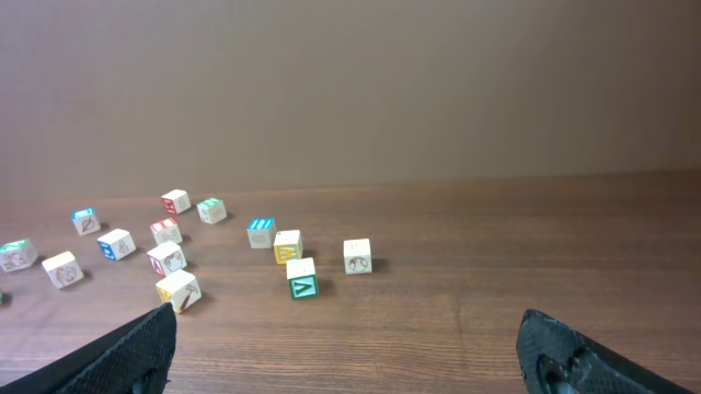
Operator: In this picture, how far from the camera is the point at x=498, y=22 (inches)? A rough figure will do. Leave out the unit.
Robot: 20
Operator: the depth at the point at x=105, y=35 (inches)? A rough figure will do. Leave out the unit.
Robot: 22
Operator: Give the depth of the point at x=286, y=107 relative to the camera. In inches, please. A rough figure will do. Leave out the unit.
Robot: 23
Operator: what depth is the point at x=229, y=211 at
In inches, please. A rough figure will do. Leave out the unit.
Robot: 23
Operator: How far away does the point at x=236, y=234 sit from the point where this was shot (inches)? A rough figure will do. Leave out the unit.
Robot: 20
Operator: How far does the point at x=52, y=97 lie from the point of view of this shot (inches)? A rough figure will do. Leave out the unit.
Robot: 24
